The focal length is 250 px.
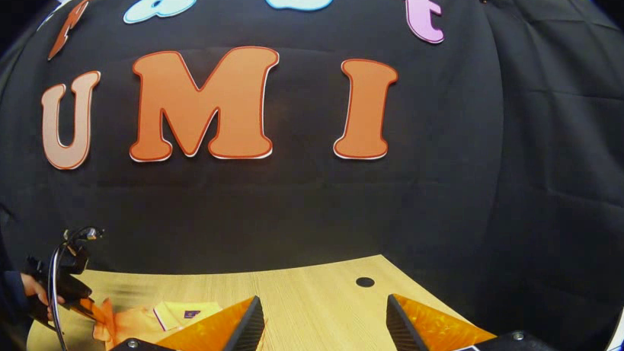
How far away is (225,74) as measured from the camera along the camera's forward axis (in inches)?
18.97

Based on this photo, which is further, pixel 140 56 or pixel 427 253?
pixel 427 253

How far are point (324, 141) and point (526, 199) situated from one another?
2.395 feet

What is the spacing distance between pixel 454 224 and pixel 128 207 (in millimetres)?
1028

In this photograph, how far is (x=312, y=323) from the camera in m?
0.420

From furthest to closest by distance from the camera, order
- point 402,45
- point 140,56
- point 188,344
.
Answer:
point 402,45 > point 140,56 > point 188,344

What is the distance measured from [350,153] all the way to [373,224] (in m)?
0.254

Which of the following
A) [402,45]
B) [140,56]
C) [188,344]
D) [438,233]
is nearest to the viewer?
[188,344]

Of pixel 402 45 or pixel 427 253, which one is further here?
pixel 427 253

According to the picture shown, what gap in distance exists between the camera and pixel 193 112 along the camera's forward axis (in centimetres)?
48.2

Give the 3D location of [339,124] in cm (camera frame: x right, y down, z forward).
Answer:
(6.6, -14.2, 58.0)

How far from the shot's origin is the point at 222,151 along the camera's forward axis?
52.2cm

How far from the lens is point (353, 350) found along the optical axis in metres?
0.330

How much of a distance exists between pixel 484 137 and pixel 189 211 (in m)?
0.966

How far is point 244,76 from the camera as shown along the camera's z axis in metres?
0.494

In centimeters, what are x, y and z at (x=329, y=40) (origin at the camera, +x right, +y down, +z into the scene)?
(4.1, -38.2, 52.2)

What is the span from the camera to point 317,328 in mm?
401

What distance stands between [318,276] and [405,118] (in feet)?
1.814

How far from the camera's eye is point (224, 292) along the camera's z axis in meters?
0.517

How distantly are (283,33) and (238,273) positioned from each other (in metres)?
0.723

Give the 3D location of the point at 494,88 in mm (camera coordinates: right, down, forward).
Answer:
(679, -395, 680)

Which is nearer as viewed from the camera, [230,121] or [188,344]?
[188,344]

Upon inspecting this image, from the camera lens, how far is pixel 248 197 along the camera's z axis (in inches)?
22.32
